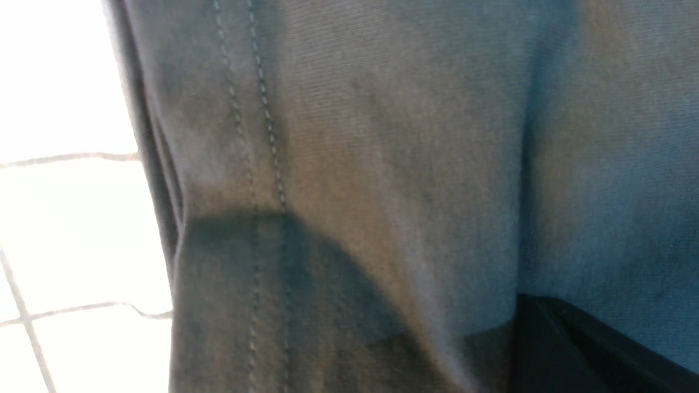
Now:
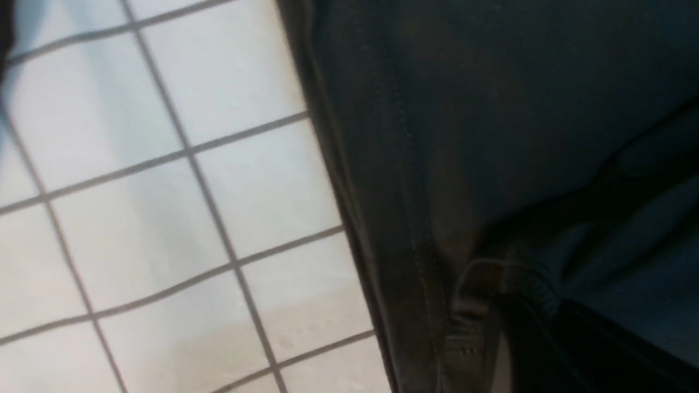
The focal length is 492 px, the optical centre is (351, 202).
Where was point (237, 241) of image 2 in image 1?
out of view
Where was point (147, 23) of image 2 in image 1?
out of view
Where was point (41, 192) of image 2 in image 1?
out of view
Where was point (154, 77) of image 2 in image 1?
out of view
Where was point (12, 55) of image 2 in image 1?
out of view
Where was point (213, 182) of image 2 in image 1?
out of view
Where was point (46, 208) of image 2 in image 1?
out of view
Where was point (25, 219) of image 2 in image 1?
out of view
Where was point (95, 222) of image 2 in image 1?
out of view
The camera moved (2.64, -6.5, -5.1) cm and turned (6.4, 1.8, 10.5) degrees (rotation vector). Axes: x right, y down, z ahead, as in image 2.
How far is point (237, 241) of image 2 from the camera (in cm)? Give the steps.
In image 1: out of view, so can't triangulate
Estimated depth ≈ 15.1 cm
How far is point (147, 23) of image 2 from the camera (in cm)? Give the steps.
In image 1: out of view, so can't triangulate
Estimated depth ≈ 13.8 cm
